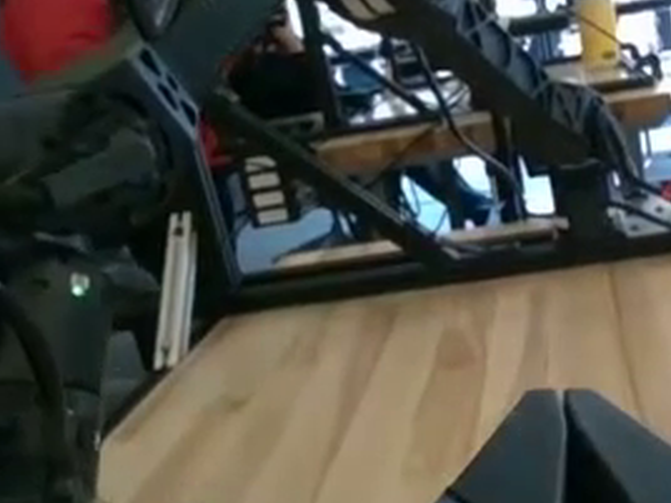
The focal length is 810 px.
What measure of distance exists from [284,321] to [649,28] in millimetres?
3614

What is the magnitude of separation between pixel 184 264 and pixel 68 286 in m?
0.459

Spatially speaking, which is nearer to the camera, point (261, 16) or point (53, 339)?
point (53, 339)

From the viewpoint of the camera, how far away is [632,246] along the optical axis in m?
0.700

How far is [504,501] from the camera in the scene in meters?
0.070

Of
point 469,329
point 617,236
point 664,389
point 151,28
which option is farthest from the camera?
point 617,236

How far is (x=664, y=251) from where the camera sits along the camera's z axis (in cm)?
69.4

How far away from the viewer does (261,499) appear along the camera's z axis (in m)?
0.475

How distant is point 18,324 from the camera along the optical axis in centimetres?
29.8

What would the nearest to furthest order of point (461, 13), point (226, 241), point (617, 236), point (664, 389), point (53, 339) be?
point (53, 339) → point (664, 389) → point (461, 13) → point (617, 236) → point (226, 241)

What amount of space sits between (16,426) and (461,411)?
0.289 metres

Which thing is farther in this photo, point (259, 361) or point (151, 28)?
point (259, 361)

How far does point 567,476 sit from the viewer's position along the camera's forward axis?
0.080m

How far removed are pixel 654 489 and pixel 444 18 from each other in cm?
48.2

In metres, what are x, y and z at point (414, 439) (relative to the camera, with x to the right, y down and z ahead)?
(0.049, 0.115, 0.495)

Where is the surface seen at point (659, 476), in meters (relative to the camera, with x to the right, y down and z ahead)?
(0.031, 0.022, 0.073)

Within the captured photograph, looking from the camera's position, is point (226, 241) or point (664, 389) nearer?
point (664, 389)

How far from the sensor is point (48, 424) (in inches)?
11.31

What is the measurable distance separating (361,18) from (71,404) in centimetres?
30.7

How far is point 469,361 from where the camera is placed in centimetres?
58.3

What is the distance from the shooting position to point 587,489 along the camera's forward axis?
83 millimetres

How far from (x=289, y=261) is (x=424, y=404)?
0.392 m

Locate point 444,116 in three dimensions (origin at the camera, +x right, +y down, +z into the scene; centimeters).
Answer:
(22.2, -27.1, 163.6)
